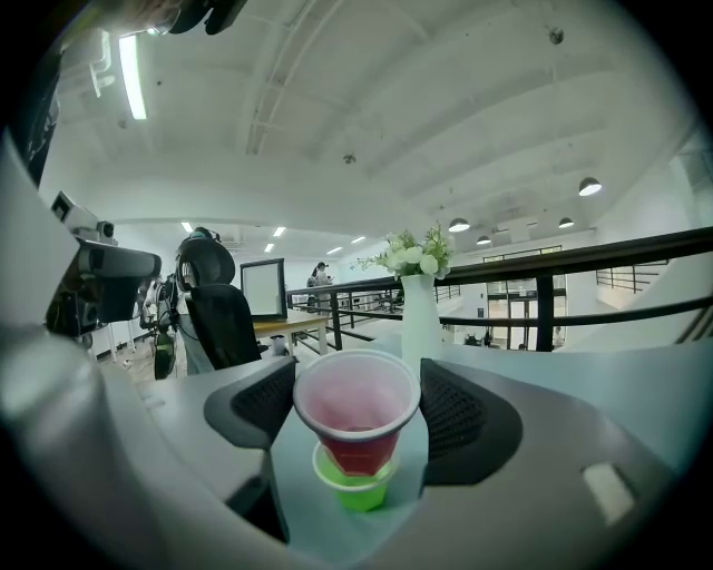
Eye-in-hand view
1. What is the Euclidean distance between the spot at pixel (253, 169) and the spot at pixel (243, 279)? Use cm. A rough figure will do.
Approx. 226 cm.
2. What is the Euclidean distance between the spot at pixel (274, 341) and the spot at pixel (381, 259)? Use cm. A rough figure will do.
Approx. 282 cm.
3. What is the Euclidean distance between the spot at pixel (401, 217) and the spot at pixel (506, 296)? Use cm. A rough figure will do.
Approx. 541 cm.
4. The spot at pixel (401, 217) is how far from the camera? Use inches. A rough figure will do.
Approx. 188 in.
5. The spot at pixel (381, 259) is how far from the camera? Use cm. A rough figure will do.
Approx. 39 cm.
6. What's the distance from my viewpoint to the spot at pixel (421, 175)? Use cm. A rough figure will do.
Approx. 353 cm.
